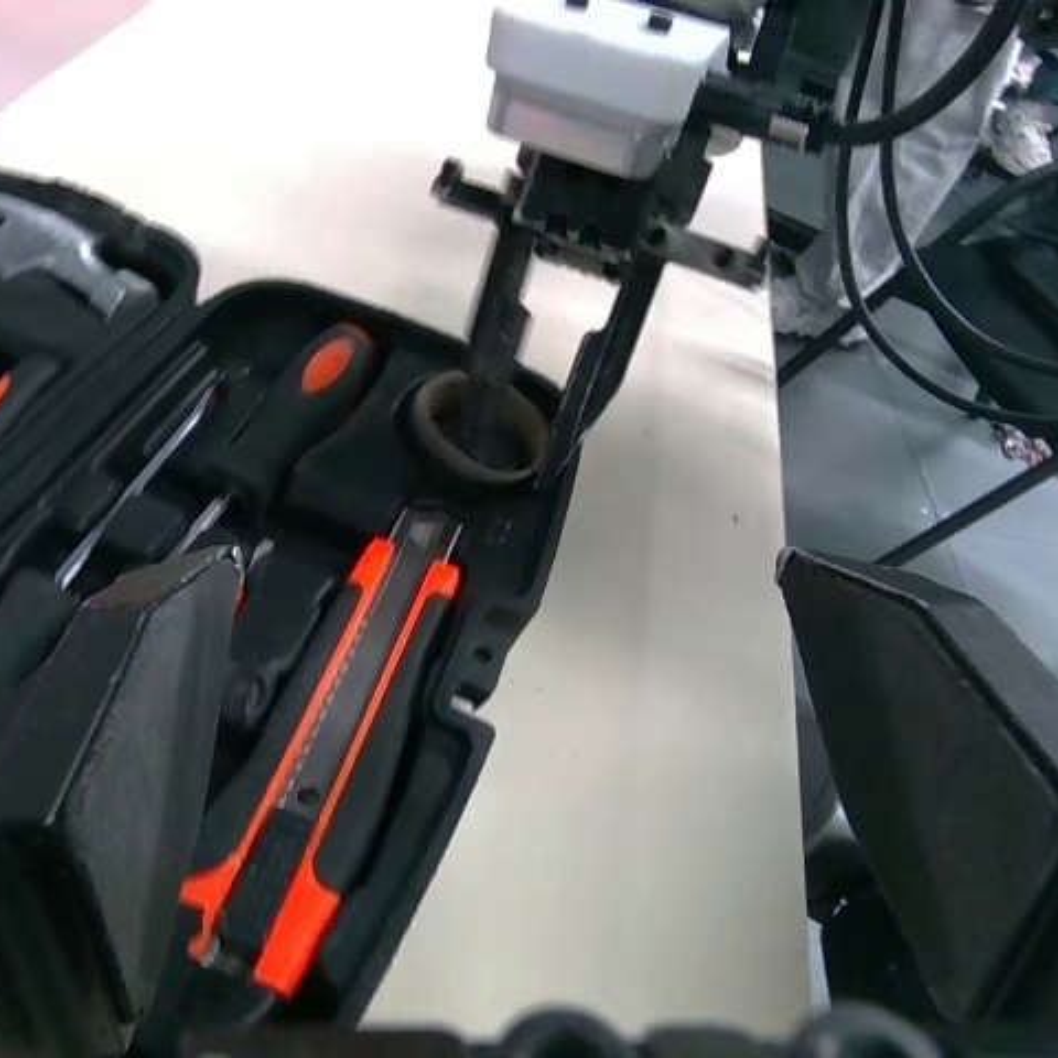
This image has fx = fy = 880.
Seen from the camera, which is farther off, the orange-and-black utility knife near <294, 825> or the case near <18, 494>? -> the case
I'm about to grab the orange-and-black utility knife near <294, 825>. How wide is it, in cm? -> 3.3 centimeters
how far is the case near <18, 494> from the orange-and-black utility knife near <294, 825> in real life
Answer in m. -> 0.114 meters
